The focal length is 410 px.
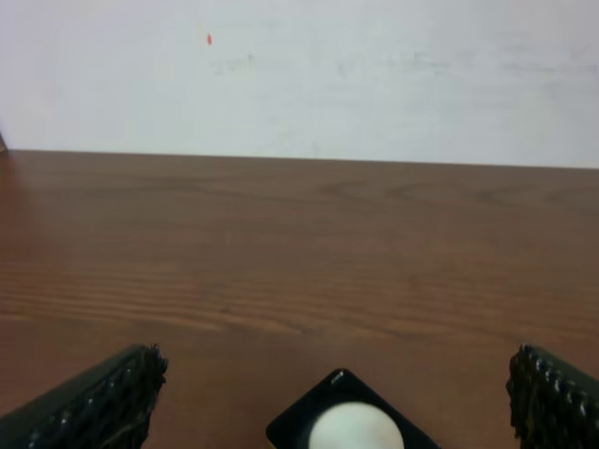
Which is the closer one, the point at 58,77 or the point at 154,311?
the point at 154,311

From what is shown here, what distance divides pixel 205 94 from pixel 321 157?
0.19 metres

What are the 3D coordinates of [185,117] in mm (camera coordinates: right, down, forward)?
(-165, -156, 609)

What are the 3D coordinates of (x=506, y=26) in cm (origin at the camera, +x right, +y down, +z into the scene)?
(26.2, -25.1, 48.8)

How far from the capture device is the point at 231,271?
39.4 cm

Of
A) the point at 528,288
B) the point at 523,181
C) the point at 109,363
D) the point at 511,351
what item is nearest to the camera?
the point at 109,363

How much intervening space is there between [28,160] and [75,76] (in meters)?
0.15

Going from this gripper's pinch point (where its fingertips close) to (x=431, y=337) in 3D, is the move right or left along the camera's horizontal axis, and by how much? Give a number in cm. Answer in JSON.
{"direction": "right", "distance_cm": 9.6}

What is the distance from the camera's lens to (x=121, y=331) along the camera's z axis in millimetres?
335

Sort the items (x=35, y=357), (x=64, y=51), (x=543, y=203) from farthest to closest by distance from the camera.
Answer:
(x=64, y=51) → (x=543, y=203) → (x=35, y=357)

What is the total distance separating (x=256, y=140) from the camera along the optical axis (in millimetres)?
613

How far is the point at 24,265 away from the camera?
16.41 inches

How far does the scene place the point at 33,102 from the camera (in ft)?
2.07

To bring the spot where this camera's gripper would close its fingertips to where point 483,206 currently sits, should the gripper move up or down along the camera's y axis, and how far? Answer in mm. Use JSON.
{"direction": "up", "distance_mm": 56}

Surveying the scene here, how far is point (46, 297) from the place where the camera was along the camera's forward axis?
1.231 feet

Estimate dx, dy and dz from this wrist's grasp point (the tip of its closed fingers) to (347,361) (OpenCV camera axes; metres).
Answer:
(0.028, 0.067, 0.202)

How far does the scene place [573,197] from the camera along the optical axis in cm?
49.2

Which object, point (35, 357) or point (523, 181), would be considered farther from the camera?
point (523, 181)

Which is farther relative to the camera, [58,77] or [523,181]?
[58,77]

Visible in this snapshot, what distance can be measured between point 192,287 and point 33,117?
0.46m

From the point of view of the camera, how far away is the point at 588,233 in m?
0.42

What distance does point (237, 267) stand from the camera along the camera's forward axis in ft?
1.31

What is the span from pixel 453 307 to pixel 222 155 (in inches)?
16.71

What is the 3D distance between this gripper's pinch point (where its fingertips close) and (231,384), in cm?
21.3

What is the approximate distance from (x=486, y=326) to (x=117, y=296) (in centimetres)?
31.6

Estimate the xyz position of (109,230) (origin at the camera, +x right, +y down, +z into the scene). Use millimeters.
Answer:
(-209, 6, 468)

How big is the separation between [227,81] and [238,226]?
0.756ft
